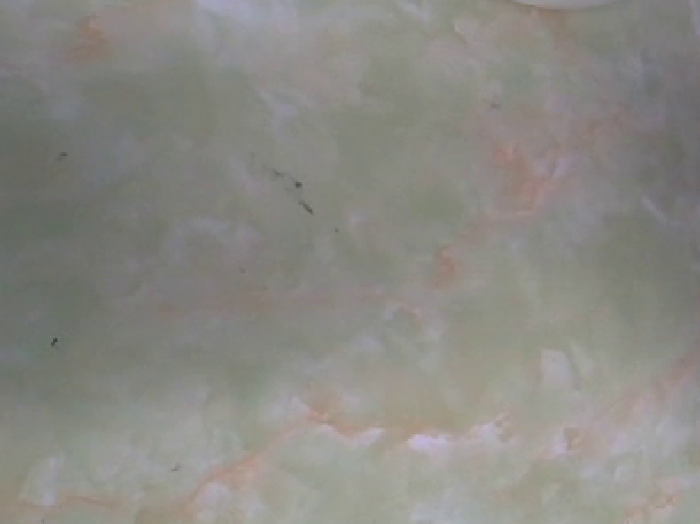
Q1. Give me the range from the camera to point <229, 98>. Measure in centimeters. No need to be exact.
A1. 21

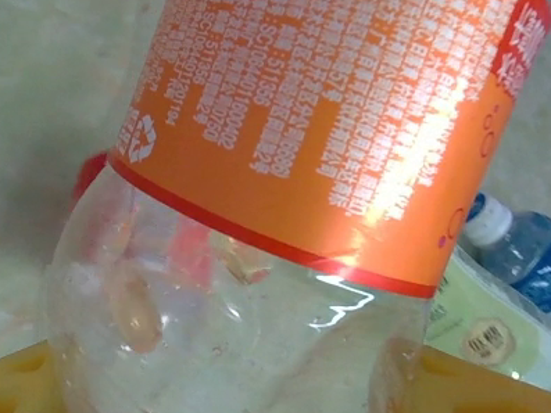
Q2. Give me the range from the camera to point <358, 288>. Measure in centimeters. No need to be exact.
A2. 7

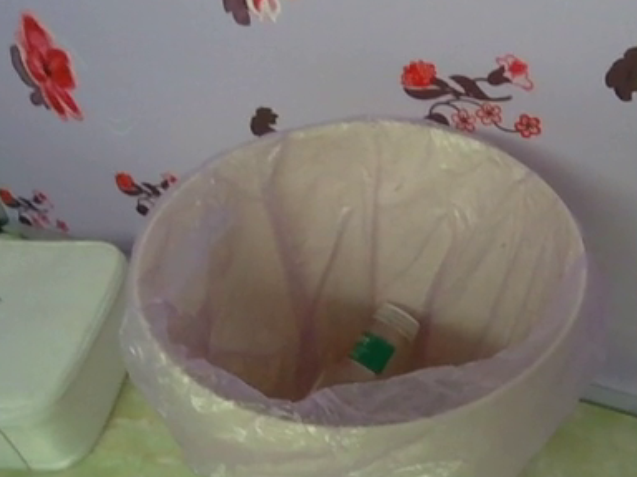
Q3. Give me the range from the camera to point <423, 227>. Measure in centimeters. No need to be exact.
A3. 51

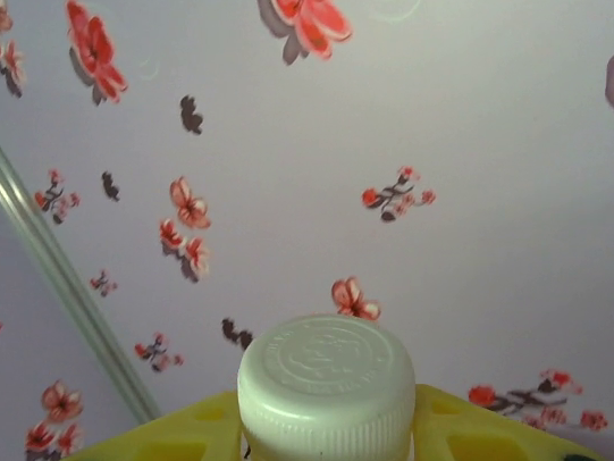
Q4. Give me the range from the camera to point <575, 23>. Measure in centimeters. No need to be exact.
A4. 29

